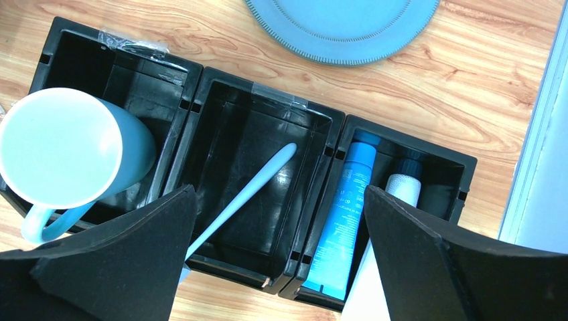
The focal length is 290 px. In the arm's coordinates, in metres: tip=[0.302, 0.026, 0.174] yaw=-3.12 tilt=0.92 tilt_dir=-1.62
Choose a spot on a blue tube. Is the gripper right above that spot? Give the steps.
Blue tube: pixel (328, 275)
Where the gripper would land: (264, 182)
Offset right in the picture: about 0.059 m
Offset up in the picture: about -0.087 m
Picture right, in the arm's axes = (cos(yaw), sin(yaw)) = (cos(-3.12), sin(-3.12)) = (-1.000, -0.022)
Picture up, in the arm's axes = (-sin(yaw), cos(yaw)) = (0.022, -1.000)
Move = offset right * picture right + offset up * picture up = 0.059 * (-1.000, -0.022) + (-0.087) * (0.022, -1.000) = (-0.061, 0.086) m
New position = tip + move = (0.302, 0.026) + (-0.061, 0.086) = (0.241, 0.112) m
Distance to move = sqrt((-0.061)^2 + 0.086^2) = 0.105 m
Lined up (within 0.02 m)? 0.105 >= 0.02, so no
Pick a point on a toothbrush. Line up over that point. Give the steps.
Toothbrush: pixel (272, 166)
Where the gripper would land: (264, 182)
Offset right in the picture: about 0.008 m
Offset up in the picture: about 0.016 m
Picture right, in the arm's axes = (cos(yaw), sin(yaw)) = (cos(-3.12), sin(-3.12)) = (-1.000, -0.022)
Picture up, in the arm's axes = (-sin(yaw), cos(yaw)) = (0.022, -1.000)
Move = offset right * picture right + offset up * picture up = 0.008 * (-1.000, -0.022) + 0.016 * (0.022, -1.000) = (-0.008, -0.016) m
New position = tip + move = (0.302, 0.026) + (-0.008, -0.016) = (0.294, 0.010) m
Distance to move = sqrt((-0.008)^2 + (-0.016)^2) = 0.018 m
Lined up before moving (within 0.02 m)? 0.018 < 0.02, so yes
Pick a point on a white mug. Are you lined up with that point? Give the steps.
White mug: pixel (78, 146)
Where the gripper would land: (264, 182)
Offset right in the picture: about -0.132 m
Offset up in the picture: about 0.030 m
Picture right, in the arm's axes = (cos(yaw), sin(yaw)) = (cos(-3.12), sin(-3.12)) = (-1.000, -0.022)
Picture up, in the arm's axes = (-sin(yaw), cos(yaw)) = (0.022, -1.000)
Move = offset right * picture right + offset up * picture up = -0.132 * (-1.000, -0.022) + 0.030 * (0.022, -1.000) = (0.133, -0.027) m
New position = tip + move = (0.302, 0.026) + (0.133, -0.027) = (0.435, -0.001) m
Distance to move = sqrt(0.133^2 + (-0.027)^2) = 0.136 m
Lined up (within 0.02 m)? 0.136 >= 0.02, so no
